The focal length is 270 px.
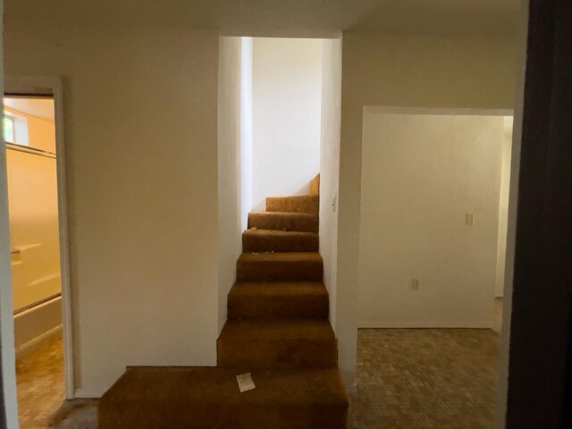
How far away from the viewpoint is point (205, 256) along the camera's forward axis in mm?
1730

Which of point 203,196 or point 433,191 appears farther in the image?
point 433,191

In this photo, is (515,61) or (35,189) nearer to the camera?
(515,61)

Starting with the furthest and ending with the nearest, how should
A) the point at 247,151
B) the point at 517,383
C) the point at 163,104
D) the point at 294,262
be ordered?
the point at 247,151 > the point at 294,262 > the point at 163,104 > the point at 517,383

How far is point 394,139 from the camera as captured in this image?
2619 mm

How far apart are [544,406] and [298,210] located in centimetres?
269

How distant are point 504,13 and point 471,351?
2438 mm

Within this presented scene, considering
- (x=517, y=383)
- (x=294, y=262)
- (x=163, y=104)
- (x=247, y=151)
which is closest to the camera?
(x=517, y=383)

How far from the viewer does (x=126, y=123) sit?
5.48 ft

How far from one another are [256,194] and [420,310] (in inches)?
89.4

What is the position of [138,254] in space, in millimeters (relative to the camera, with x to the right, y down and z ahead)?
(-940, 253, 1719)

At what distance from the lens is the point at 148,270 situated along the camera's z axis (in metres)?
1.73

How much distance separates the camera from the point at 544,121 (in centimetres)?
46

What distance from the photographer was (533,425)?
0.47m

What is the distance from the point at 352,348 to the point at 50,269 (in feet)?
9.60

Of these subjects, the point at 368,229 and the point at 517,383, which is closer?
the point at 517,383

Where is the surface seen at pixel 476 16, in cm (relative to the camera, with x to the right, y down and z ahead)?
(109, -113, 155)

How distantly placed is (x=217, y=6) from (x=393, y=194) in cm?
208

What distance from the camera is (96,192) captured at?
5.54 ft

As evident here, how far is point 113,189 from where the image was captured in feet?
5.55

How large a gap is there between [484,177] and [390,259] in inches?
47.6

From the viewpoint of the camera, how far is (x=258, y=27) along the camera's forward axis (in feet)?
5.41

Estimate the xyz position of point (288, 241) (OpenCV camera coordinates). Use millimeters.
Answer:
(22, 263, 2613)
